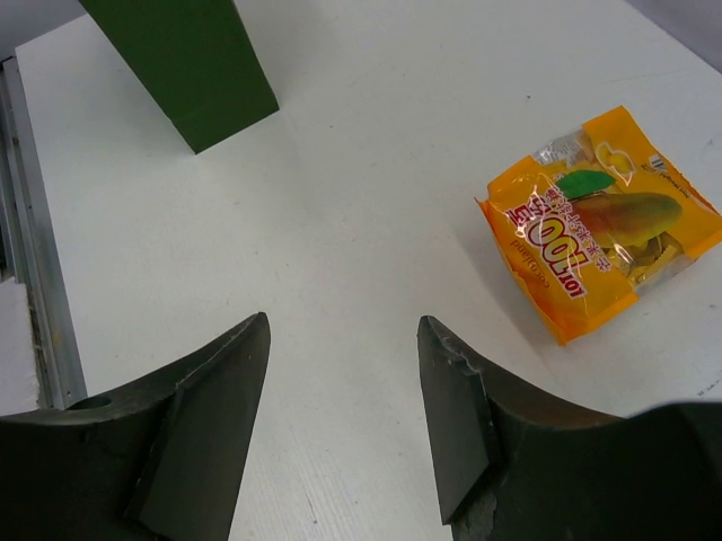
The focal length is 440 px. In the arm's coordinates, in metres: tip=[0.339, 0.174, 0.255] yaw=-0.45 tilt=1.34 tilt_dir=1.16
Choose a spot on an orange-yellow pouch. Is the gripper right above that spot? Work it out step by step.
Orange-yellow pouch: at (595, 219)
Where the gripper would land: (391, 421)
Gap right in the picture: about 0.155 m
Gap up in the picture: about 0.126 m
Picture right, in the arm's axes = (cos(yaw), sin(yaw)) = (cos(-0.45), sin(-0.45)) = (0.900, -0.435)
Picture up, in the arm's axes = (-sin(yaw), cos(yaw)) = (0.435, 0.900)
Move = gap right * picture right + gap up * picture up = 0.155 * (0.900, -0.435) + 0.126 * (0.435, 0.900) = (0.194, 0.046) m
New position = tip + move = (0.339, 0.174) + (0.194, 0.046) = (0.533, 0.220) m
Distance to move = sqrt(0.194^2 + 0.046^2) = 0.199 m
Lined up (within 0.02 m)? 0.199 >= 0.02, so no
